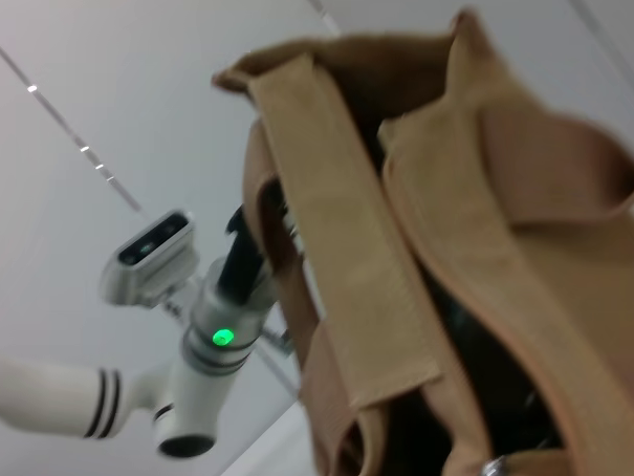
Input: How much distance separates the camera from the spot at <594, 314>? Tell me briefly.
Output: The depth is 25.1 centimetres.
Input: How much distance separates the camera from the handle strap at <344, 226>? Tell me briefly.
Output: The depth is 27.9 centimetres.
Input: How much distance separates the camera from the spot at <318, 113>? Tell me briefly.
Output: The depth is 31.6 centimetres.
